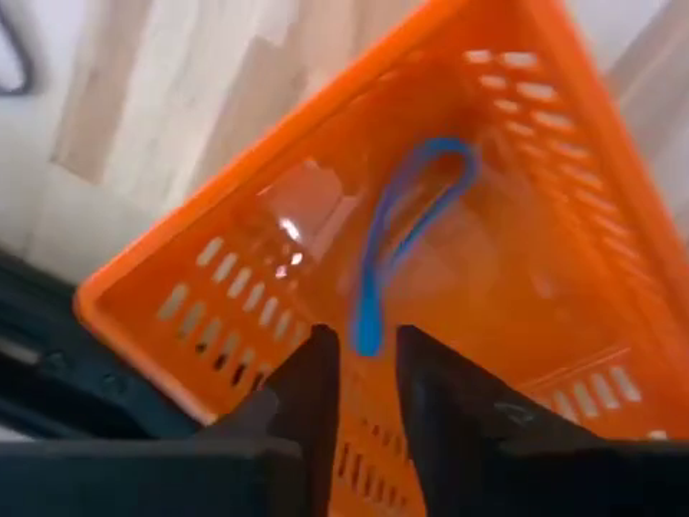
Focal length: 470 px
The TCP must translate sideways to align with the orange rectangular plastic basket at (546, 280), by 6.4 centimeters right.
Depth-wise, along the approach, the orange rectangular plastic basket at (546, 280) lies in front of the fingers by 4.9 centimeters.
